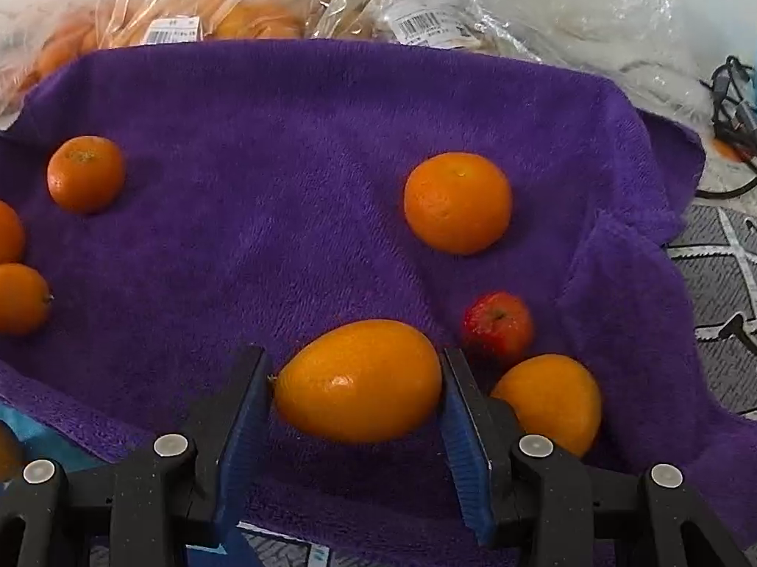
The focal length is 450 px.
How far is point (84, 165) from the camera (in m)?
0.182
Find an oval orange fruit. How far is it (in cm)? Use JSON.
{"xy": [84, 173], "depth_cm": 18.2}
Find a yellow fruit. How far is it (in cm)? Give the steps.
Position in the image: (366, 382)
Opposite edges: (276, 381), (441, 381)
Apparent span = 441 − 276 = 165 px
Physical span ≈ 3.9 cm
Depth = focal length × physical span / apparent span = 450 × 3.9 / 165 = 10.6 cm
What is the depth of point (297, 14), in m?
0.278
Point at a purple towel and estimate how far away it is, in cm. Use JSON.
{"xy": [256, 219], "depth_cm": 18.6}
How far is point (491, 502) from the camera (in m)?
0.065
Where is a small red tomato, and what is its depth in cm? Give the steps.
Position in the image: (497, 326)
Opposite edges: (487, 355), (512, 295)
Apparent span = √((512 − 487)² + (355 − 295)²) = 65 px
Physical span ≈ 2.0 cm
Depth = focal length × physical span / apparent span = 450 × 2.0 / 65 = 13.8 cm
